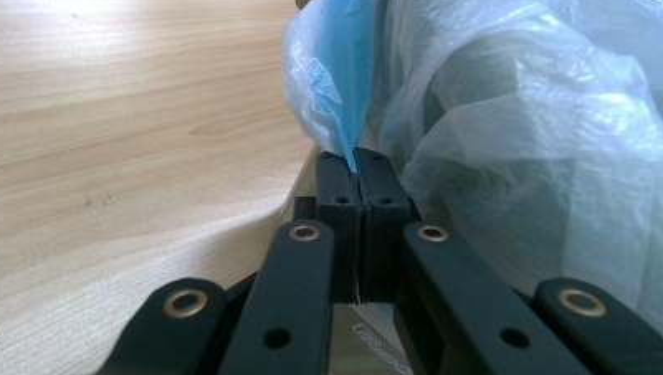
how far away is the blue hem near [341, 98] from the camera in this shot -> Around 0.116 metres.
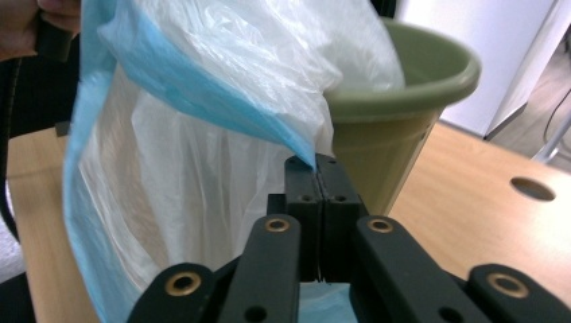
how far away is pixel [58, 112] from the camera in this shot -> Around 1.047 metres.
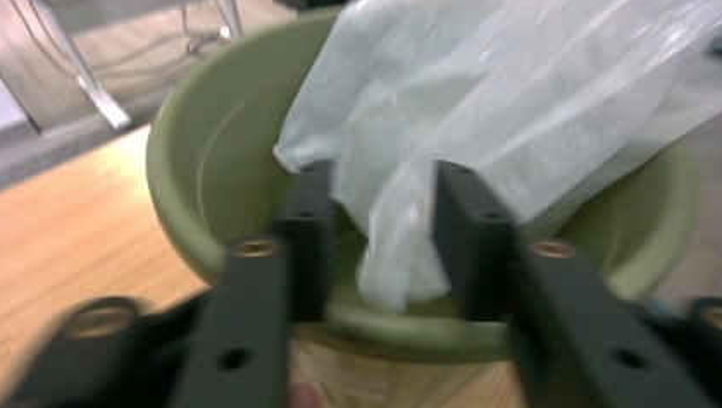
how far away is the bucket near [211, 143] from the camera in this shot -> Around 0.184 metres.
